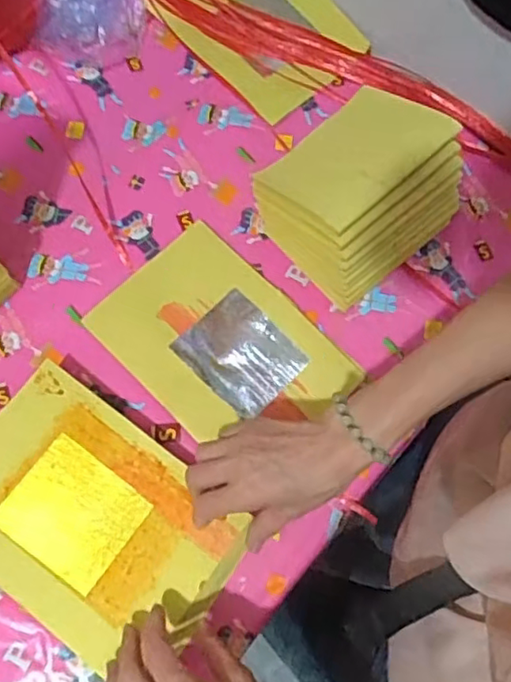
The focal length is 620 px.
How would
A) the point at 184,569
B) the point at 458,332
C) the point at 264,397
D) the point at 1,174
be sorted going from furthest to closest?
1. the point at 1,174
2. the point at 264,397
3. the point at 184,569
4. the point at 458,332

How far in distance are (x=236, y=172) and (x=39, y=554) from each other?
1.352 feet

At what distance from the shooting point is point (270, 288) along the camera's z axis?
60.8 cm

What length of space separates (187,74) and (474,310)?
1.520 feet

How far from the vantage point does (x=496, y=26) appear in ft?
1.92

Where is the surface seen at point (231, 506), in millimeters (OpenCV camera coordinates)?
(-18, 121, 454)

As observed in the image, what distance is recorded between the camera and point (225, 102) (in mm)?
674

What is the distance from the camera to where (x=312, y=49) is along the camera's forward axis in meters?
0.70

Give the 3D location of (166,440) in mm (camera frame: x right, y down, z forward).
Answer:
(-82, 92, 571)

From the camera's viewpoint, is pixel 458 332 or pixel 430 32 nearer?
pixel 458 332

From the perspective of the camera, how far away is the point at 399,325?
0.62 meters

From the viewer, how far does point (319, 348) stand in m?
0.60

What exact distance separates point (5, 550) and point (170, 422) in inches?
6.75

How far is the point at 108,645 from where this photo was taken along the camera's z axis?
48.3 centimetres

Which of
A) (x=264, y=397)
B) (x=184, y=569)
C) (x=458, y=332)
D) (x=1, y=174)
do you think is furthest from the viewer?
(x=1, y=174)

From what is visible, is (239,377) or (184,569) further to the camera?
(239,377)

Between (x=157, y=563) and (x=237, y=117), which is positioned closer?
(x=157, y=563)

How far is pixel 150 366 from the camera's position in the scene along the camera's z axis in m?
0.59

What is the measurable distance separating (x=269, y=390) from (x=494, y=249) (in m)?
0.28

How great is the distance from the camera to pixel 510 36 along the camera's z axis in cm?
57.7

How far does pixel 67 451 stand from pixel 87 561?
92mm

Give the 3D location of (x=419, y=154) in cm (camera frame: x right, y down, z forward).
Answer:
(14.4, -16.3, 54.3)

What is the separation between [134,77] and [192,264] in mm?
247
